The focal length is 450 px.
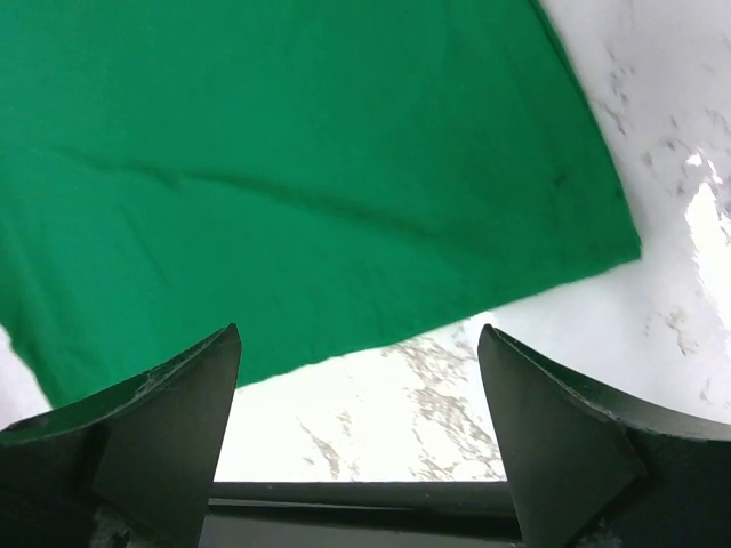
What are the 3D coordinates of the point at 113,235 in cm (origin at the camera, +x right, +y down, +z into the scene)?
(-20.0, -3.2, 35.4)

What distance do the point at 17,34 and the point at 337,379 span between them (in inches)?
14.20

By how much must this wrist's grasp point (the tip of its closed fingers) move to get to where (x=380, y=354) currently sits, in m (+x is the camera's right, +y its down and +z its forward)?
(0.012, 0.024, 0.105)

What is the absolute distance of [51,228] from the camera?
40.0cm

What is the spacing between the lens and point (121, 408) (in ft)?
0.27

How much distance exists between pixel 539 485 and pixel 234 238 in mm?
234

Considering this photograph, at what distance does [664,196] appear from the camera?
0.17 metres

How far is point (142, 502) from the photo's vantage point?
8.4cm

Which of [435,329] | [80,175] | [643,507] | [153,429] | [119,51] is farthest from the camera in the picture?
[80,175]

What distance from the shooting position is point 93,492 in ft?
0.23

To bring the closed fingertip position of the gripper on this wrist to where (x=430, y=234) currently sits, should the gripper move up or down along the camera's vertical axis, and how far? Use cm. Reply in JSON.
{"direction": "up", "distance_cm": 4.0}

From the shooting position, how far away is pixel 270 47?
23.3cm

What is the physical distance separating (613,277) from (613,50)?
87 millimetres

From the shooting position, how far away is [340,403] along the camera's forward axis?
28.1 cm

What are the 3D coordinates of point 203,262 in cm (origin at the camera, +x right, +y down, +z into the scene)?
(-11.0, -0.9, 30.8)

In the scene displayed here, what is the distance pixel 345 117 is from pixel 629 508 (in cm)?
20.0

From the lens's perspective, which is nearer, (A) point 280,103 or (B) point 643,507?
(B) point 643,507

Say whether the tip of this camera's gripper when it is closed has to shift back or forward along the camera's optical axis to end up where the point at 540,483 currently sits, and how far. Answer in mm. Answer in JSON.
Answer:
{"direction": "back", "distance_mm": 51}

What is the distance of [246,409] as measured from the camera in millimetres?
332

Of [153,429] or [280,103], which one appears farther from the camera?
[280,103]

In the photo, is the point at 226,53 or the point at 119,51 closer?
the point at 226,53

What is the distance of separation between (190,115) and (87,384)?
1.051 feet

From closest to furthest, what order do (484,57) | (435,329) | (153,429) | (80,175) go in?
(153,429)
(484,57)
(435,329)
(80,175)

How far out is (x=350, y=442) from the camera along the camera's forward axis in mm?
287

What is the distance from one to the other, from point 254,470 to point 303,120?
26.7 cm

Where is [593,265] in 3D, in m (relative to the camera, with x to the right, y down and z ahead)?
(0.095, -0.004, 0.184)

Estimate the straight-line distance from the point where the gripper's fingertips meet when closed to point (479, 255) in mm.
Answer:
87
